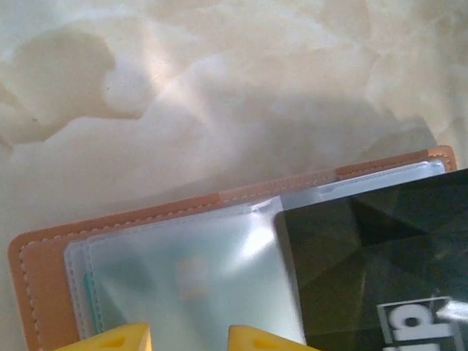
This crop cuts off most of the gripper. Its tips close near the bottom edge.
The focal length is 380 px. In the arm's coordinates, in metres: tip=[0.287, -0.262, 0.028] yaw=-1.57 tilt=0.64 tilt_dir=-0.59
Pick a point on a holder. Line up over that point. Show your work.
Holder: at (202, 261)
Going straight down, the gripper lands at: (180, 336)
Offset right in the picture ≈ 0.005 m
Offset up in the picture ≈ 0.020 m
Picture right, in the arm's axes = (cos(yaw), sin(yaw)) = (cos(-1.57), sin(-1.57)) = (0.001, -1.000)
Picture up, in the arm's axes = (-sin(yaw), cos(yaw)) = (1.000, 0.001)
Move = offset right × picture right + offset up × picture up = 0.005 × (0.001, -1.000) + 0.020 × (1.000, 0.001) = (0.020, -0.005) m
New position = tip + move = (0.287, -0.262) + (0.020, -0.005) = (0.307, -0.267) m
Distance to move = √(0.020² + (-0.005)²) = 0.021 m
Lined up before moving (within 0.02 m)? 0.021 ≥ 0.02, so no
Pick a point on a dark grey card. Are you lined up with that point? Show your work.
Dark grey card: at (393, 279)
Going straight down, the gripper lands at: (180, 336)
Offset right in the picture ≈ 0.047 m
Offset up in the picture ≈ 0.016 m
Picture right, in the arm's axes = (cos(yaw), sin(yaw)) = (cos(-1.57), sin(-1.57)) = (0.001, -1.000)
Picture up, in the arm's axes = (-sin(yaw), cos(yaw)) = (1.000, 0.001)
Move = offset right × picture right + offset up × picture up = 0.047 × (0.001, -1.000) + 0.016 × (1.000, 0.001) = (0.016, -0.047) m
New position = tip + move = (0.287, -0.262) + (0.016, -0.047) = (0.303, -0.309) m
Distance to move = √(0.016² + (-0.047)²) = 0.050 m
Lined up (within 0.02 m)? 0.050 ≥ 0.02, so no
